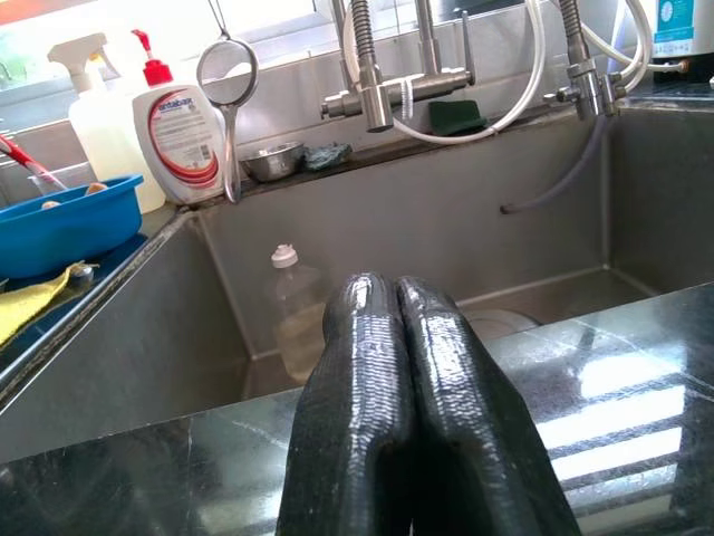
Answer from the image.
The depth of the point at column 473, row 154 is 55 cm.
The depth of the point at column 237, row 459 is 13 cm.
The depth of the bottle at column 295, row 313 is 52 cm.
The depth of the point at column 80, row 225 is 39 cm.
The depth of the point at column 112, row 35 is 50 cm.
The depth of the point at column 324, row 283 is 54 cm.
